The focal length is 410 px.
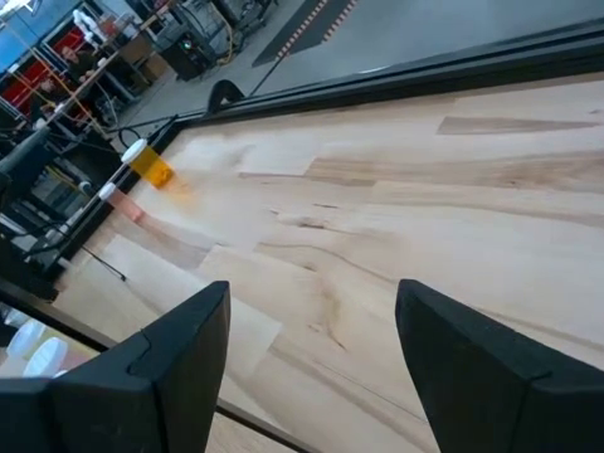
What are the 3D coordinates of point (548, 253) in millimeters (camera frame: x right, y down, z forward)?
(120, 13, 206)

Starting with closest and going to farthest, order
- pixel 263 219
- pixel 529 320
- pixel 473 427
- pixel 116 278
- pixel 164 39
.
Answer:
pixel 473 427 → pixel 529 320 → pixel 263 219 → pixel 116 278 → pixel 164 39

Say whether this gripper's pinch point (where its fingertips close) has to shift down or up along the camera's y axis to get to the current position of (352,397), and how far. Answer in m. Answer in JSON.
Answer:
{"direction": "down", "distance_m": 0.070}

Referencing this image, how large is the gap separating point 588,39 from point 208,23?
14.871 feet

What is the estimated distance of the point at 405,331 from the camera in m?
0.10

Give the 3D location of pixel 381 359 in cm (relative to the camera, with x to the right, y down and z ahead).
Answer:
(4.2, 7.1, 21.9)

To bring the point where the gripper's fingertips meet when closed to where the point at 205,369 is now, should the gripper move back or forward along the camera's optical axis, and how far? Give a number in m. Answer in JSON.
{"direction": "back", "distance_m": 0.030}

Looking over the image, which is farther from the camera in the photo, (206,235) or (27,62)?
(27,62)

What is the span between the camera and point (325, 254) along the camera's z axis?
298 millimetres

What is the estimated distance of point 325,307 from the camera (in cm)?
26.5

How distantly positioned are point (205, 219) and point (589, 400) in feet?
1.40

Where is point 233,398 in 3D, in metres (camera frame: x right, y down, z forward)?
(-0.045, 0.112, 0.260)

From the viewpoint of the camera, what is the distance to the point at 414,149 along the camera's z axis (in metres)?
0.32

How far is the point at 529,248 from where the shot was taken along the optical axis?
0.698 ft

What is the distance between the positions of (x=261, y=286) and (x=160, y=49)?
4467mm

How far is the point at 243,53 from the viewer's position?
13.306ft

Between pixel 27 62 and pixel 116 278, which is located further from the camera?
pixel 27 62

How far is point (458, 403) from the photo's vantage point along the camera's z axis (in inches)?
3.02

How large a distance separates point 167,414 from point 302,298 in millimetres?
223

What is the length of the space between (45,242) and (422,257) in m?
0.70

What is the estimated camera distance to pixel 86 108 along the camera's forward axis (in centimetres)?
396.5

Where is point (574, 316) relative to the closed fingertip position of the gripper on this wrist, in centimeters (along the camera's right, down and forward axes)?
(11.4, 2.0, 7.2)

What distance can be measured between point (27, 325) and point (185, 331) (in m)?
0.24

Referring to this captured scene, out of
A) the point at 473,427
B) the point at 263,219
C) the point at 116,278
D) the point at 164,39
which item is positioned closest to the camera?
the point at 473,427

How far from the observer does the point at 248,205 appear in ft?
1.35

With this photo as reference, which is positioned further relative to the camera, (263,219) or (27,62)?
(27,62)

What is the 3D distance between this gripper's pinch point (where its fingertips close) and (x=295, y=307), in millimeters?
175
